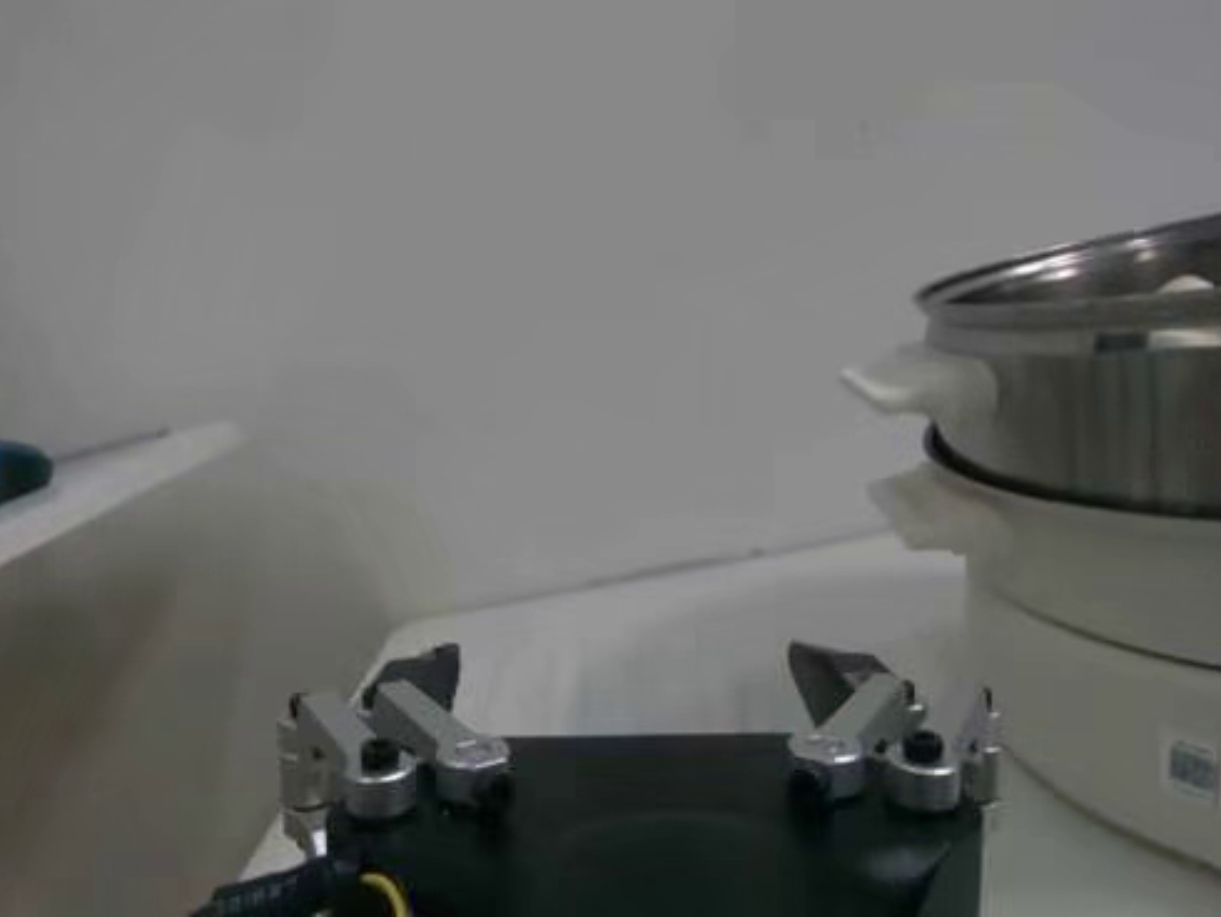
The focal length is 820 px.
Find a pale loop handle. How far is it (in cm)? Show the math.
Pixel: (943, 519)
Edge pixels: (917, 549), (957, 489)
Size in pixels = √((957 − 917)² + (549 − 489)²) = 72 px
True size ≈ 3.2 cm
Depth = focal length × true size / size in pixels = 820 × 3.2 / 72 = 36.4 cm
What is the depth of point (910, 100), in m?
0.608
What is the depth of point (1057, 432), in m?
0.301
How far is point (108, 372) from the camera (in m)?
0.688
